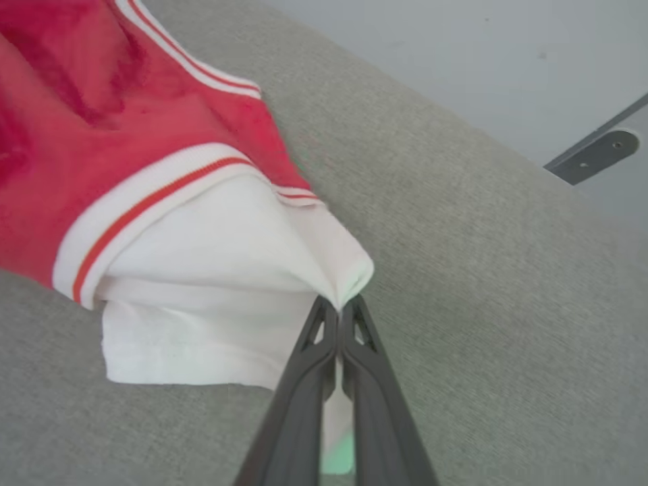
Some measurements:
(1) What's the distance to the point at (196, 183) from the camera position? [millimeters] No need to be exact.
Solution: approximately 117 millimetres
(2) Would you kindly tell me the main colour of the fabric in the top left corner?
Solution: The fabric in the top left corner is mainly red.
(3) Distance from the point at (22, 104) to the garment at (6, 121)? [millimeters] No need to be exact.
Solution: approximately 11 millimetres
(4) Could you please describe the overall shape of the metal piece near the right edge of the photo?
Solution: It is a long, narrow strip.
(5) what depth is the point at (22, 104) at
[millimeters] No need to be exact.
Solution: approximately 142 millimetres
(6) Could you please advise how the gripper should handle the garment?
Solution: Please pinch the fabric gently and lift it slowly so that it doesn't snag or stretch.
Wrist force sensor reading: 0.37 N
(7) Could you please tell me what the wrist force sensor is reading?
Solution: The wrist force sensor is reading 0.37 N.
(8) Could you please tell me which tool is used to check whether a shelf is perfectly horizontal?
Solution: A spirit level
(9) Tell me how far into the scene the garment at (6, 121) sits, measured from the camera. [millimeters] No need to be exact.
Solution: approximately 143 millimetres
